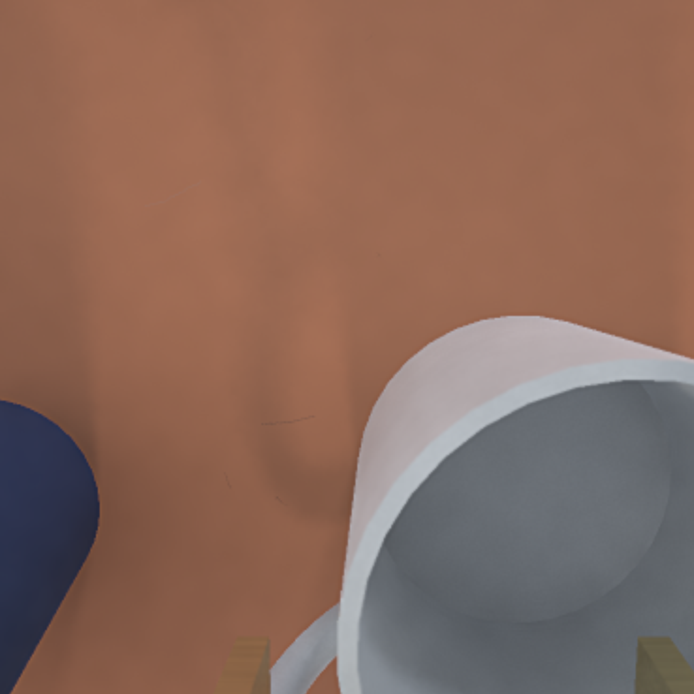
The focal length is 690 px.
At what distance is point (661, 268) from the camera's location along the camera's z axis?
0.179 meters

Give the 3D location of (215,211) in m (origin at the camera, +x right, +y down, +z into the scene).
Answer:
(-0.034, -0.035, 0.184)

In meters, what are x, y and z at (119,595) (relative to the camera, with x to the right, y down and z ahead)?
(-0.063, 0.069, 0.197)

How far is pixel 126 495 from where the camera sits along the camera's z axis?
19.4 cm

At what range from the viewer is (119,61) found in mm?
181

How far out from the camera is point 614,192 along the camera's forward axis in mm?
177

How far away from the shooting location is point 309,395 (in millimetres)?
188

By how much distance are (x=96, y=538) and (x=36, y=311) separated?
0.064 m

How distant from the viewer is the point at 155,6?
0.179 meters

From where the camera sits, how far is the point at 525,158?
7.00 inches

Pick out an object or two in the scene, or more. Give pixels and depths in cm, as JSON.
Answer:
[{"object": "mug", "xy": [570, 591], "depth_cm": 18.6}]

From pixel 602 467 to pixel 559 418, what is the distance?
0.72 inches

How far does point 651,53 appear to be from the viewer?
6.81 inches
